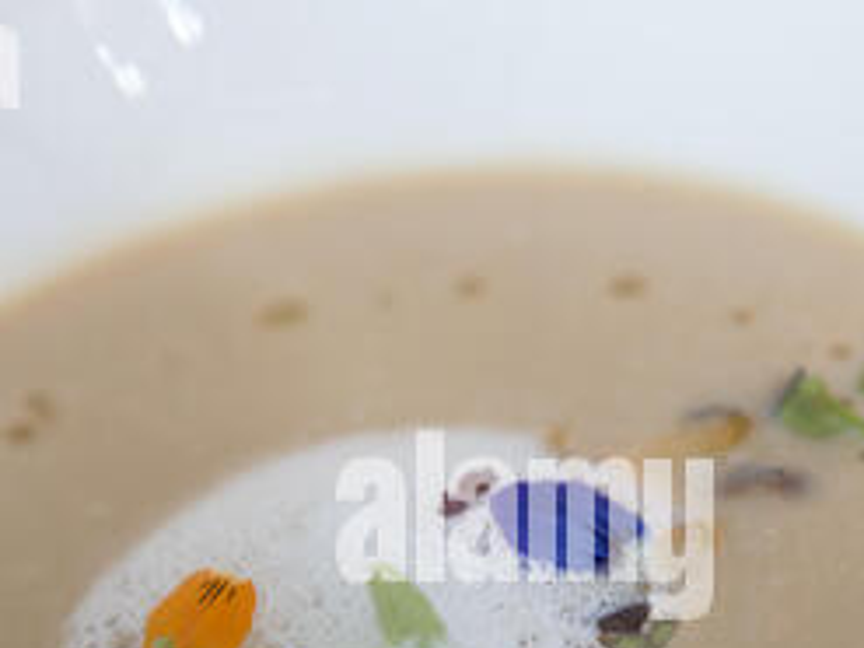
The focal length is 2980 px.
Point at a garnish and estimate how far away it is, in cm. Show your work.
Pixel: (564, 523)
Edges: (491, 509), (638, 537)
Size in pixels = sqrt((638 - 491)**2 + (537 - 509)**2) = 150 px
True size ~ 1.4 cm
Depth = focal length * true size / size in pixels = 2980 * 1.4 / 150 = 27.8 cm
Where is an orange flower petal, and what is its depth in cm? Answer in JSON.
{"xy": [204, 621], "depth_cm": 27.7}
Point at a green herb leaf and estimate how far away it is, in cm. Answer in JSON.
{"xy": [823, 411], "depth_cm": 29.5}
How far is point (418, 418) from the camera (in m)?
0.30
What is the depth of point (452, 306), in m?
0.32
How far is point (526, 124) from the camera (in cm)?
34.5
